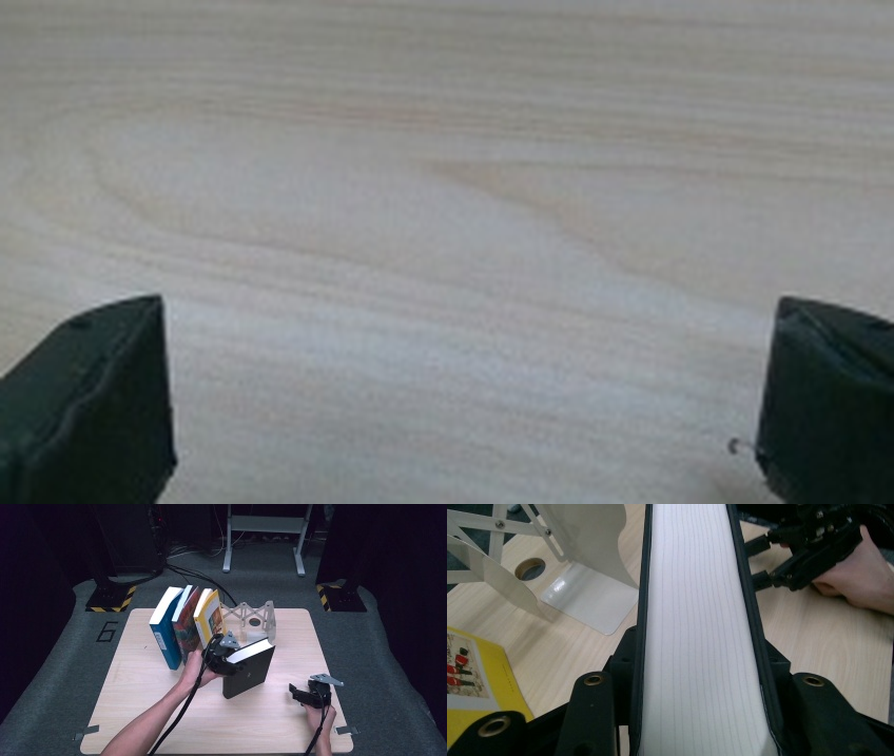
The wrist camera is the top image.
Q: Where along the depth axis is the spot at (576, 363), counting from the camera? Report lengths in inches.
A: 4.9in
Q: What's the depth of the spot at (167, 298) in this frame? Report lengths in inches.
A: 5.3in
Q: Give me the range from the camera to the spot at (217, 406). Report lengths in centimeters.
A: 12.3cm
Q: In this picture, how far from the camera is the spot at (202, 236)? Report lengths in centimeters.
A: 14.3cm
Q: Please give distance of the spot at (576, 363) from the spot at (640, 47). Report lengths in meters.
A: 0.070m
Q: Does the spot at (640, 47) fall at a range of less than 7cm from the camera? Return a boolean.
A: false
